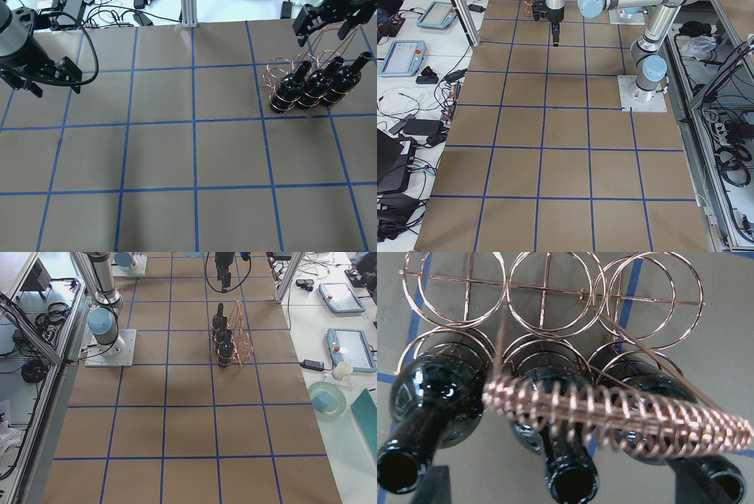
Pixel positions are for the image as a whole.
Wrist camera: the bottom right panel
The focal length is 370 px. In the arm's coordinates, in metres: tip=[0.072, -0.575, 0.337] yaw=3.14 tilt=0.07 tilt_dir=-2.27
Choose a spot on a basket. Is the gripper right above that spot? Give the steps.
Basket: at (547, 288)
Spot straight below the gripper: (532, 372)
Offset right in the image ≈ 0.019 m
Offset up in the image ≈ 0.102 m
Image right, in the arm's axes = (cos(yaw), sin(yaw)) = (cos(3.14), sin(3.14)) = (-1.000, 0.002)
Image up, in the arm's axes = (-sin(yaw), cos(yaw)) = (-0.002, -1.000)
Move = offset right × image right + offset up × image up = 0.019 × (-1.000, 0.002) + 0.102 × (-0.002, -1.000) = (-0.019, -0.102) m
Target = tip + move = (0.072, -0.575) + (-0.019, -0.102) = (0.053, -0.677) m
Length of the move = √((-0.019)² + (-0.102)²) = 0.104 m
Lined up (within 0.02 m)? 0.104 ≥ 0.02, so no
